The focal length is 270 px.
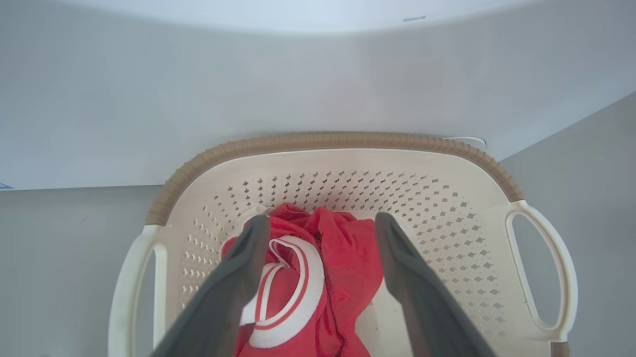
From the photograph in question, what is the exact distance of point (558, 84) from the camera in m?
0.185

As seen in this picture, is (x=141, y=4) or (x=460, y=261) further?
(x=460, y=261)

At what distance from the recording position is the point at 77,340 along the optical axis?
23.6 cm

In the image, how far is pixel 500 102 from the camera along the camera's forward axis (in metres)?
0.201

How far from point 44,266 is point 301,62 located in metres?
0.328

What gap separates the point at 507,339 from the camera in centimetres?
22.0

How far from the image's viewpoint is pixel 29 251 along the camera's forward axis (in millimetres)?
255

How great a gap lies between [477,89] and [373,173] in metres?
0.113

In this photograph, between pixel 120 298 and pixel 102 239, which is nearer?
pixel 120 298

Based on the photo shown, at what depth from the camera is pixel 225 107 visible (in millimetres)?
170

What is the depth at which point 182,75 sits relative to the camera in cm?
14.1

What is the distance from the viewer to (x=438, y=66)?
0.511ft

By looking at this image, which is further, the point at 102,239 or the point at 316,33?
the point at 102,239

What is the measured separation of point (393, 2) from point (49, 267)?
1.233ft

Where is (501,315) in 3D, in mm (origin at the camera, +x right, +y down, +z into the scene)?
(172, 129, 231)

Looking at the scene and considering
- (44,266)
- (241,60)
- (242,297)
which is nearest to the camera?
(242,297)

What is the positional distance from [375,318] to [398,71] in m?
0.273

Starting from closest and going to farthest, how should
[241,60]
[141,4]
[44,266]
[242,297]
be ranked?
[242,297], [141,4], [241,60], [44,266]

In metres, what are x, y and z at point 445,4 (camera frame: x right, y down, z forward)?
(0.059, -0.081, 0.125)

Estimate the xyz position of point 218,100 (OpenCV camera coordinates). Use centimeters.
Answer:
(-6.0, -4.7, 16.2)

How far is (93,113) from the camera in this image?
15.9cm

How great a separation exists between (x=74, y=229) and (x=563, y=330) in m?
0.461

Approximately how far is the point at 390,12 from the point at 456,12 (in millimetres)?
31
